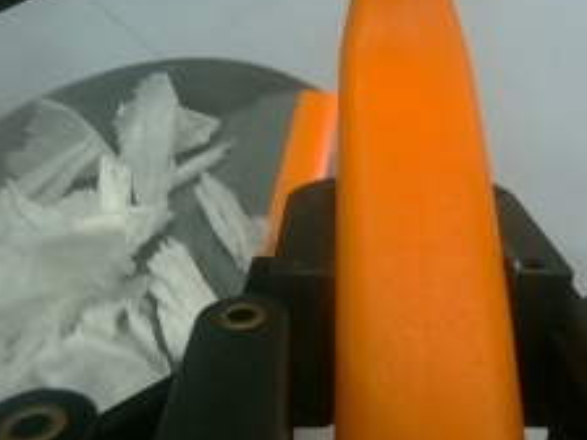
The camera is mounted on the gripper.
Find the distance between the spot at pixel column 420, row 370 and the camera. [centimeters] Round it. About 7 cm
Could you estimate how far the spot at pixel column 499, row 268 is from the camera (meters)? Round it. About 0.08 m
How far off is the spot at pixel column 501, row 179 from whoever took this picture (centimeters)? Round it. About 24 cm
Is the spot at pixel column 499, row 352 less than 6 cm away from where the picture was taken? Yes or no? No
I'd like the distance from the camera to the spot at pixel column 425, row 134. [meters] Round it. About 0.08 m
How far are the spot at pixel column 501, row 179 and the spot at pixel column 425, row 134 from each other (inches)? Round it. About 7 in
